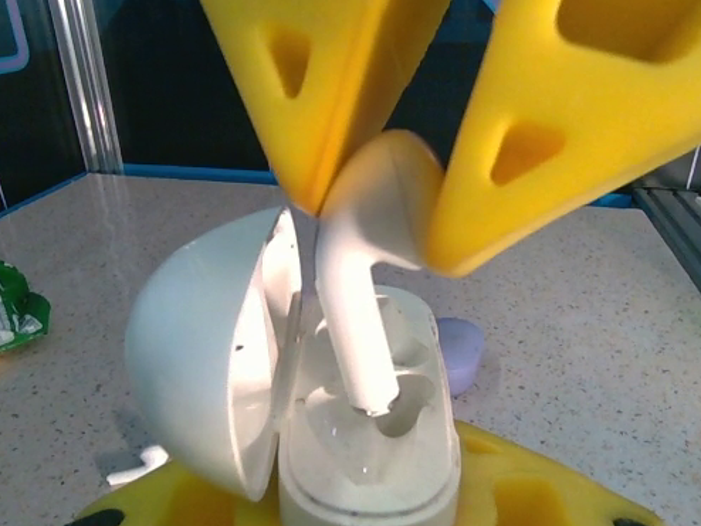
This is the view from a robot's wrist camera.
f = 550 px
Where along the depth axis is point (666, 98), counting from the camera? Tell me briefly.
It's 40 millimeters away.
Order point (433, 375) and point (593, 267) by distance to the camera: which is closest? Tell me briefly.
Point (433, 375), by the look of it.
Is point (65, 206) further away from the camera than point (134, 260)? (yes/no)
Yes
